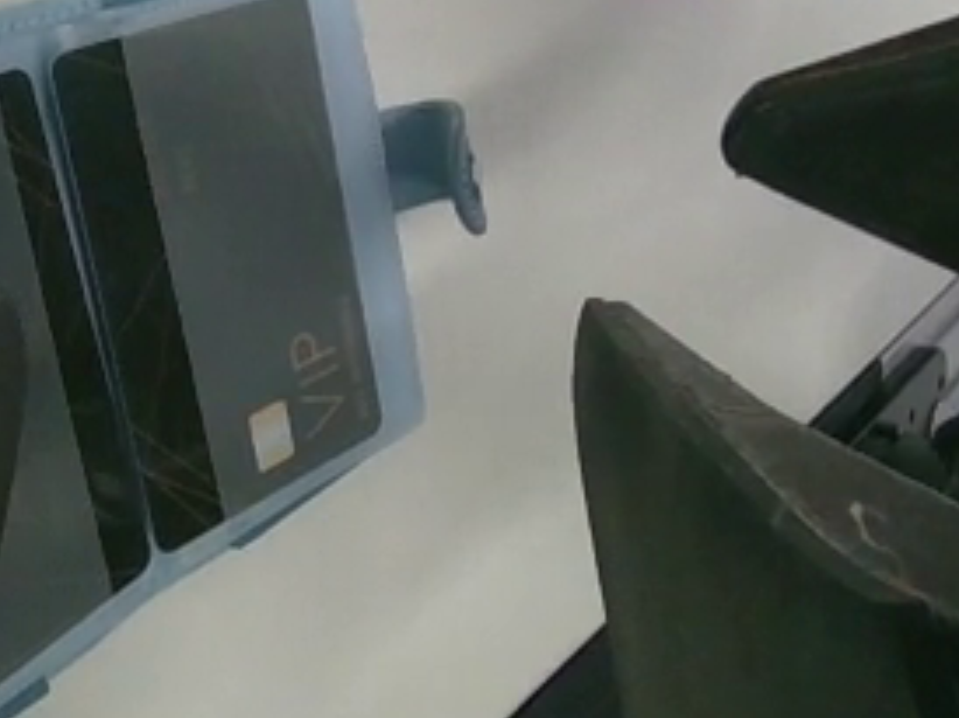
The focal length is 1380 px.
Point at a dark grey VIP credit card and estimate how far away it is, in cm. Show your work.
Position in the image: (208, 187)
Endpoints: (175, 25), (278, 487)
Apparent size = √((278 − 175)² + (487 − 25)²) = 473 px
Physical size ≈ 8.6 cm
Depth = focal length × physical size ÷ apparent size = 1380 × 8.6 ÷ 473 = 25.1 cm
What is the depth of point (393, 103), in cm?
28.6
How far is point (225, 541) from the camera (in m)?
0.240
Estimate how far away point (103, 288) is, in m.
0.217
